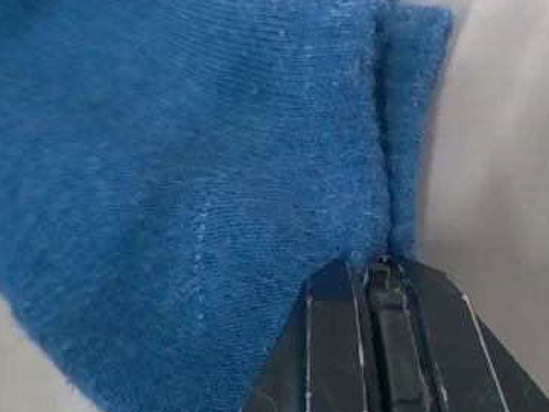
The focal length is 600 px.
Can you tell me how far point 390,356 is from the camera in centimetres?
6.7

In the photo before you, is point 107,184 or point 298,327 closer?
point 298,327

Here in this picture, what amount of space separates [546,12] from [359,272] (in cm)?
5.8

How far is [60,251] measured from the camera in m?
0.110

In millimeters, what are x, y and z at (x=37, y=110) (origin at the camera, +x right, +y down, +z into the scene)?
(-47, -19, 123)

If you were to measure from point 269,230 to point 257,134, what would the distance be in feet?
0.059

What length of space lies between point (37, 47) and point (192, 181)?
49 mm

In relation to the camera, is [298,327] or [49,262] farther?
[49,262]

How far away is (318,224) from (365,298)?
0.024 m

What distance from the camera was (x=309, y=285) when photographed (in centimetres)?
8.1

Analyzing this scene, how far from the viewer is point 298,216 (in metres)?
0.102

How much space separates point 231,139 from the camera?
11.0cm

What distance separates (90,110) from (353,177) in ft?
0.181

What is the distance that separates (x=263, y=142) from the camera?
0.354 feet

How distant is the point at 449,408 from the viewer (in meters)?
0.060

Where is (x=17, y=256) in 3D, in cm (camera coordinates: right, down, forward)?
(-4.6, 0.9, 11.1)

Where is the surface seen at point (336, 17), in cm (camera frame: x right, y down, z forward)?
(1.1, -3.2, 10.3)

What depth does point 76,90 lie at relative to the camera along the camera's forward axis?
0.403 ft

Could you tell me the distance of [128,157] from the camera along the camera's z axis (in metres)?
0.114
